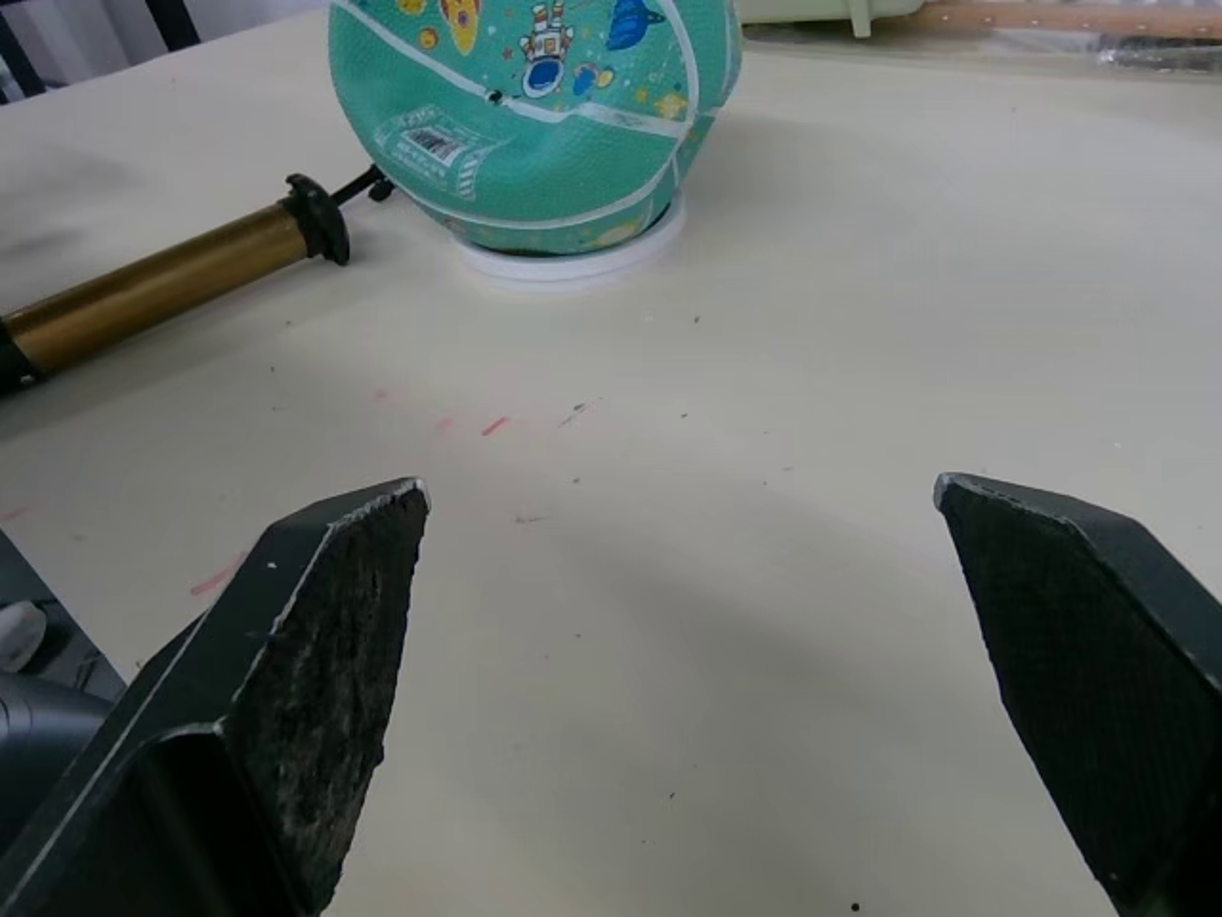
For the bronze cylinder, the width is 3 cm.
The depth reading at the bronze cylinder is 32 cm.
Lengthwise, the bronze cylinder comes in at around 13 cm.
